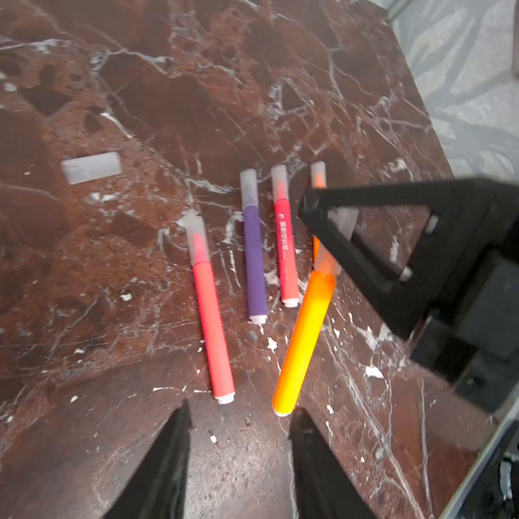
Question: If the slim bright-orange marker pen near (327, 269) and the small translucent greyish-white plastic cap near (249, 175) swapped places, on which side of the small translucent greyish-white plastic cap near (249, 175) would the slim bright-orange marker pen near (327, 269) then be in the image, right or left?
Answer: Left

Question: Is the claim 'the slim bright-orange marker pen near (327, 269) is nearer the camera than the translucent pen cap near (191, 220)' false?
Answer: No

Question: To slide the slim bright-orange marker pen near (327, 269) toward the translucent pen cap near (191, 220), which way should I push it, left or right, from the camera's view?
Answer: Left

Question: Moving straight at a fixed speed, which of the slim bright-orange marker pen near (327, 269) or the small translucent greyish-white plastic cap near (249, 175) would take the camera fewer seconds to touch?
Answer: The slim bright-orange marker pen

